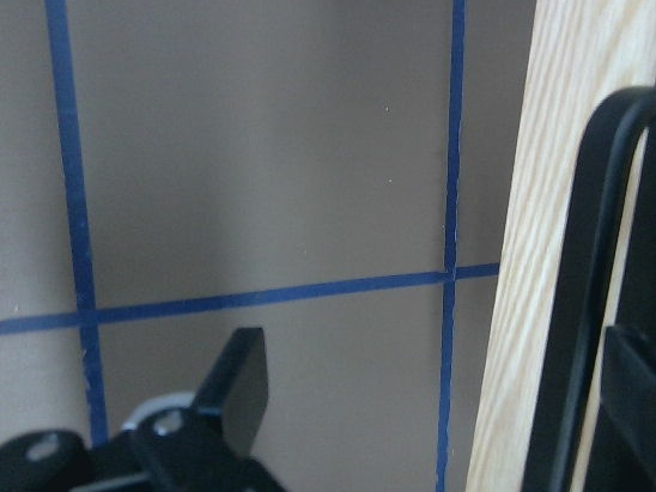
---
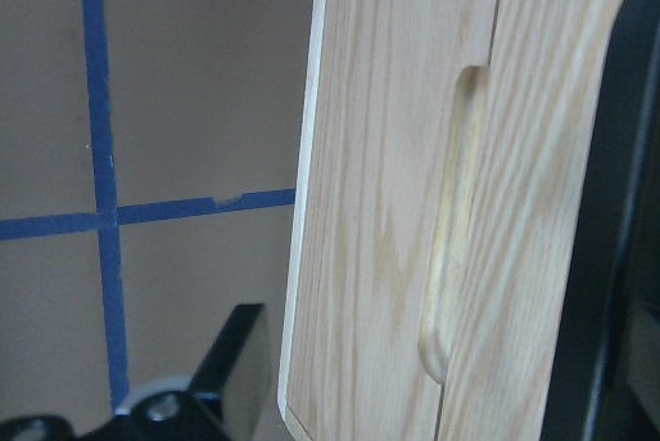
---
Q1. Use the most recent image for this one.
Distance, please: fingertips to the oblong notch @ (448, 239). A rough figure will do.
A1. The fingertips are 0.08 m from the oblong notch @ (448, 239).

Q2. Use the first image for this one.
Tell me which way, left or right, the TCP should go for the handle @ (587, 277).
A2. Confirmed: right.

